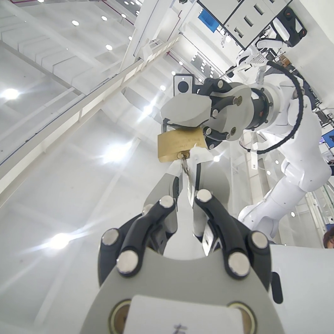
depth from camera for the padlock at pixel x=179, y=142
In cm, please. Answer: 14.4 centimeters
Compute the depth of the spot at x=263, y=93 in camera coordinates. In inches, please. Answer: 8.4 inches
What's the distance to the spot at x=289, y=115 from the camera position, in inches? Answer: 10.1 inches
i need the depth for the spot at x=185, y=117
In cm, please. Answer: 14.3 centimeters
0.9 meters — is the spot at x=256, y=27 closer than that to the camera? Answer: no
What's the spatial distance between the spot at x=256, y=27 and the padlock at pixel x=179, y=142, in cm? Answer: 237.4 centimeters
